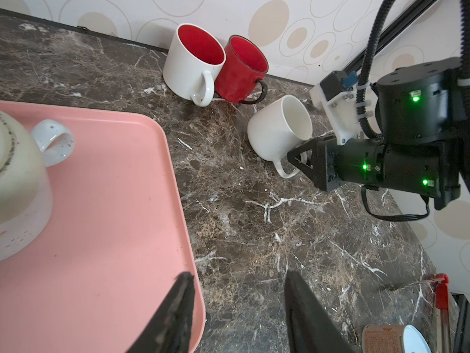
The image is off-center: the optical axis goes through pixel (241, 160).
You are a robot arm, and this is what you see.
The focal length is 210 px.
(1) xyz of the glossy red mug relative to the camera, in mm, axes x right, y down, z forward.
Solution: (1, -155, 372)
